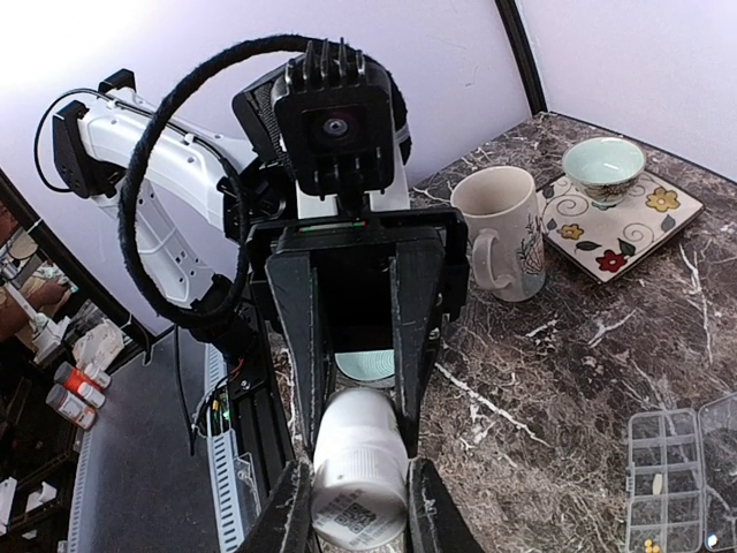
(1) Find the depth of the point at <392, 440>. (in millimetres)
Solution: 98 mm
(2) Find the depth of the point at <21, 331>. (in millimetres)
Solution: 1032 mm
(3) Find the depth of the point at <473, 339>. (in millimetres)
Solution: 439 mm
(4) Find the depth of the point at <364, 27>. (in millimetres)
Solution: 611 mm
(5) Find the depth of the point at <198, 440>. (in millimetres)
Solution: 508 mm
